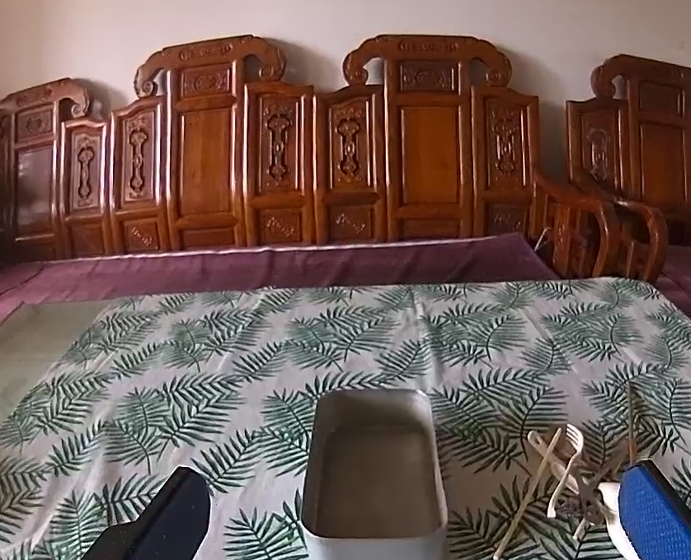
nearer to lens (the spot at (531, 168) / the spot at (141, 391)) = spot at (141, 391)
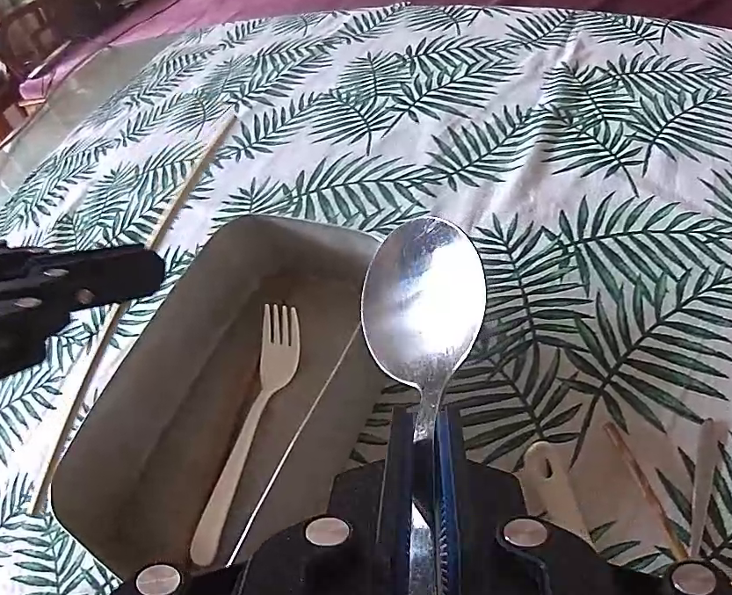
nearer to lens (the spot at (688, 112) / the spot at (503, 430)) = spot at (503, 430)
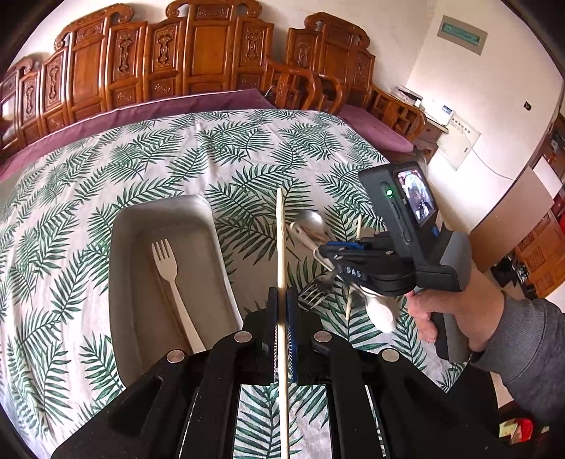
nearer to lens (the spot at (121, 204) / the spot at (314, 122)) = spot at (121, 204)
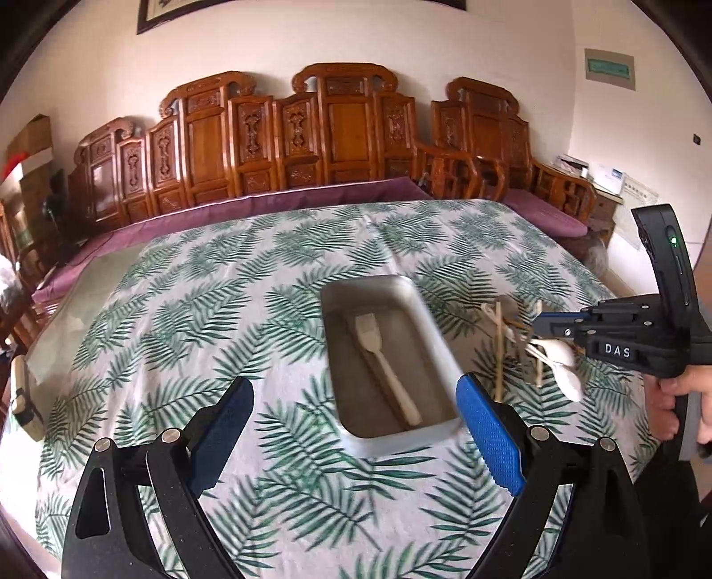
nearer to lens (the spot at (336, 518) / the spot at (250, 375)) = spot at (336, 518)
